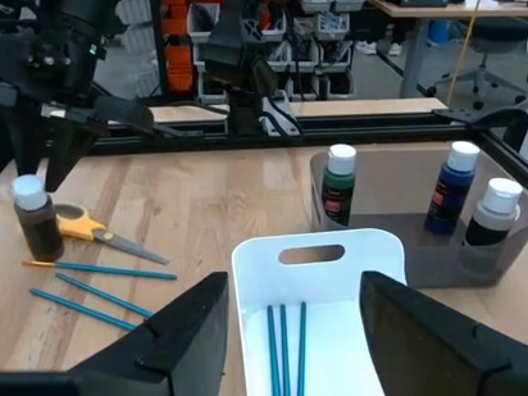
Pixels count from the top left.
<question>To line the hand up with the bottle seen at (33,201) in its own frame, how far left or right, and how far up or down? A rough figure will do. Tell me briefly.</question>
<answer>It's 22 centimeters to the left and 7 centimeters down.</answer>
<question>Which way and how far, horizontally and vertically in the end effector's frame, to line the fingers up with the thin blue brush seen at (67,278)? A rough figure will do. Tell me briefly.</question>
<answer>It's 20 centimeters to the left and 15 centimeters down.</answer>
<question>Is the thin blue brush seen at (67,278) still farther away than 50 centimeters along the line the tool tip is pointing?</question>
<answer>No</answer>
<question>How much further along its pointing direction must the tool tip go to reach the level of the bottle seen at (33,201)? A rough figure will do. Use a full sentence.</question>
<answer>Only counting the approach direction, the bottle seen at (33,201) is forward of the fingertip plane by 28 centimeters.</answer>
